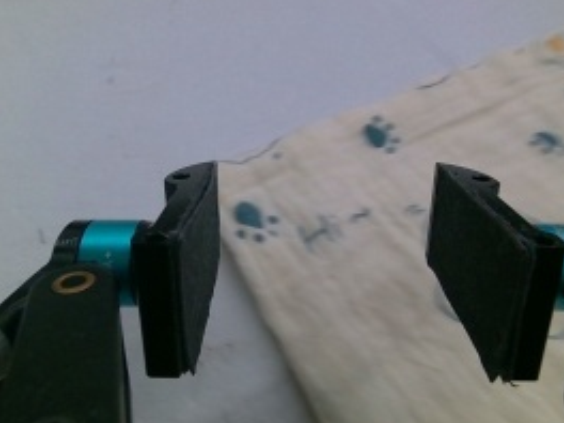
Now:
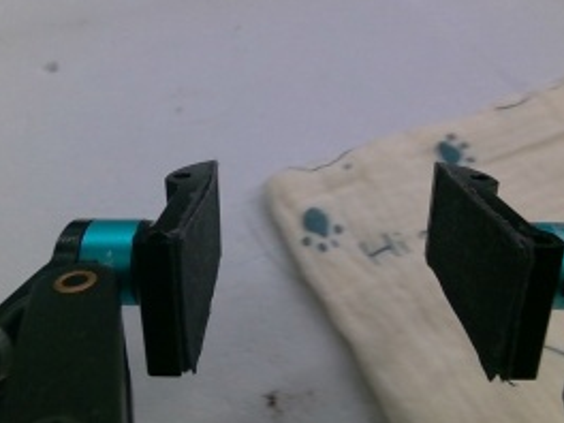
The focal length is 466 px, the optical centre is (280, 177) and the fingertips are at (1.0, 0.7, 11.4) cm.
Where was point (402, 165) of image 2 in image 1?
[332, 150]
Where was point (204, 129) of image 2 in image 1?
[138, 108]
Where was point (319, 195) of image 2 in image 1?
[250, 187]
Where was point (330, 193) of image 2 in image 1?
[261, 184]
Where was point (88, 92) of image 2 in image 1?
[17, 64]
